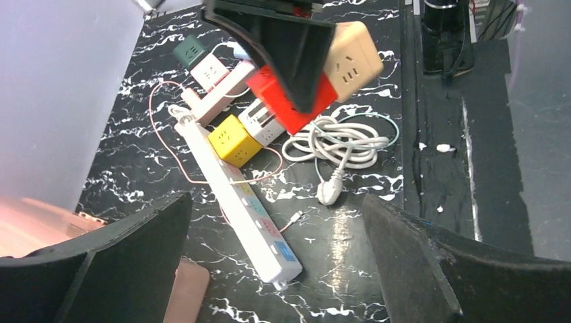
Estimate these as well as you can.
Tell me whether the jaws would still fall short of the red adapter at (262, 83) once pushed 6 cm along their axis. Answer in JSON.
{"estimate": true}

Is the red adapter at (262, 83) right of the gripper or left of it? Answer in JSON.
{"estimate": "left"}

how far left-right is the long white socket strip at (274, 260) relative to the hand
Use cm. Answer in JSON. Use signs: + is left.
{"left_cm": 0.5}

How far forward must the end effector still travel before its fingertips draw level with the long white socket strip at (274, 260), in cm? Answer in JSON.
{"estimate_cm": 5.9}

